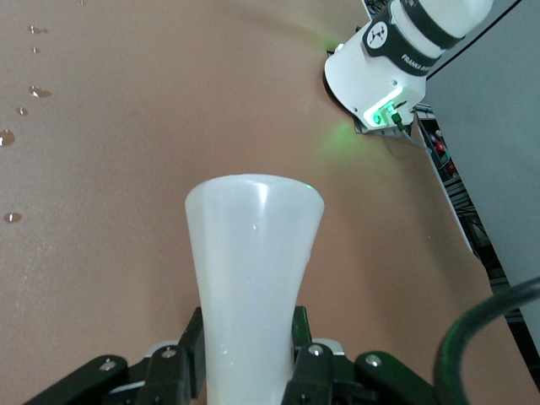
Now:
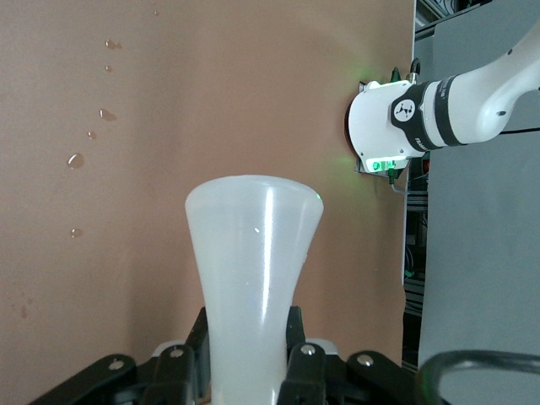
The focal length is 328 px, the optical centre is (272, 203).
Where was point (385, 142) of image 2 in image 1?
[372, 82]
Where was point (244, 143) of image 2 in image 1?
[212, 111]
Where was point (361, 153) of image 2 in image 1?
[355, 109]
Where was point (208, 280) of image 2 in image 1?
moved
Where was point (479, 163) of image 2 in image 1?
[500, 124]
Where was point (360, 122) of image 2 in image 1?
[339, 75]
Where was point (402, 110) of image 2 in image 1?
[375, 36]
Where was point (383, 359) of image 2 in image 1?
on the gripper
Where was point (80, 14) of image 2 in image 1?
out of view
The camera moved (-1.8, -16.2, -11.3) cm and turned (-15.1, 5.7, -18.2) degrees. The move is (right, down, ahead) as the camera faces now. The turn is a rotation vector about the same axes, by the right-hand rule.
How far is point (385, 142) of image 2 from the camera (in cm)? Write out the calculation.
Same point in image 1: (372, 82)
Lens distortion: small
Without the rotation = (372, 82) rotated by (15.1, -5.7, 18.2) degrees = (398, 17)
Parallax in y = 17 − 142 = -125 px
Pixels from centre = 17 − 203 = -186 px
Depth = (focal length × move down − pixels from centre × move ahead) ÷ parallax = (328 × (-16.2) − (-186) × (-11.3)) ÷ (-125) = (-5313.6 − 2101.8) ÷ (-125) = -7415.4 ÷ (-125) = 59.3 cm
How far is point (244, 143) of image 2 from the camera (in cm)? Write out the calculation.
Same point in image 1: (212, 111)
Lens distortion: small
Without the rotation = (212, 111) rotated by (15.1, -5.7, 18.2) degrees = (220, -17)
Parallax in y = -17 − 143 = -160 px
Pixels from centre = -17 − 203 = -220 px
Depth = (focal length × move down − pixels from centre × move ahead) ÷ parallax = (328 × (-16.2) − (-220) × (-11.3)) ÷ (-160) = (-5313.6 − 2486) ÷ (-160) = -7799.6 ÷ (-160) = 48.7 cm
